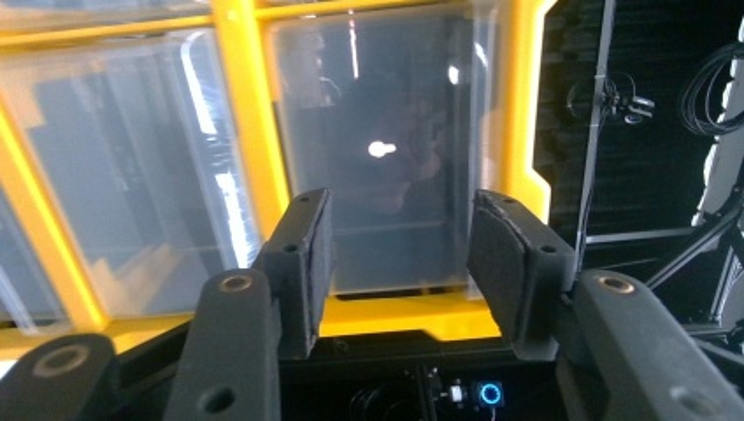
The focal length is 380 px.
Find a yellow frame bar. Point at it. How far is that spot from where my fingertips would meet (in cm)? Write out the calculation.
Where the fingertips would meet: at (401, 239), depth ≈ 11.2 cm
Yellow frame bar: at (244, 132), depth ≈ 13.6 cm
Forward = object depth - fingertip depth = 13.6 - 11.2 = 2.4 cm
Right of the fingertips ≈ -5.4 cm
Down from the fingertips ≈ -3.7 cm
Distance = √(forward² + right² + down²) = √(2.4² + (-5.4)² + (-3.7)²) = 7.0 cm
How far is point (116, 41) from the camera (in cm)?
13.0
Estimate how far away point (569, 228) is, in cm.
204.7
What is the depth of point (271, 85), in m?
0.14
